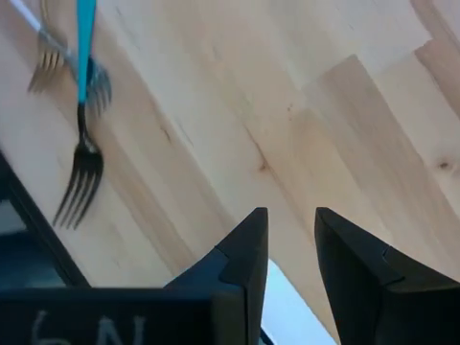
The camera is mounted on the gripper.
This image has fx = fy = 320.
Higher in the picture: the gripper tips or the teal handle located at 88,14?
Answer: The teal handle located at 88,14
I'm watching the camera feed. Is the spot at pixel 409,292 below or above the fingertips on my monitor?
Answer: Below
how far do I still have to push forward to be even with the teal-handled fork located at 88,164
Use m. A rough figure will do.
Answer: 0.14m
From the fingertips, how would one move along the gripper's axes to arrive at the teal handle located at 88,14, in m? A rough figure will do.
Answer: Left: 0.14m; up: 0.08m; forward: 0.16m
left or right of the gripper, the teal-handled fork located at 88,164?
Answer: Left
